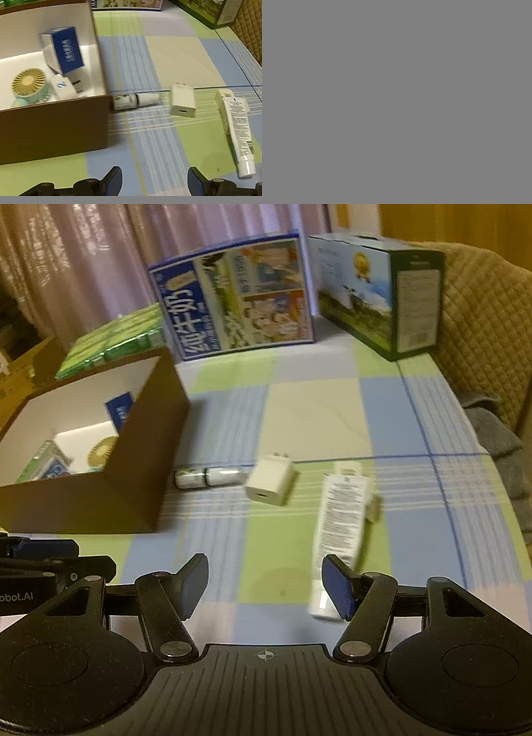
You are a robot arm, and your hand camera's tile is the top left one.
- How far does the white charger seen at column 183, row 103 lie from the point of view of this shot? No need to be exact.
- Roughly 34 centimeters.
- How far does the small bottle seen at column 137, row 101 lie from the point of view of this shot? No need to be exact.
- Roughly 33 centimeters.
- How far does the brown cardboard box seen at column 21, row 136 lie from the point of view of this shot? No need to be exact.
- Roughly 20 centimeters.
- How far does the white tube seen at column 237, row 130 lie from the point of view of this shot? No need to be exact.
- Roughly 32 centimeters.
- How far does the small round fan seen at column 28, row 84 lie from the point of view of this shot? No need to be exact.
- Roughly 29 centimeters.
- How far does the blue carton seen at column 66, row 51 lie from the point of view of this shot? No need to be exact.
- Roughly 27 centimeters.
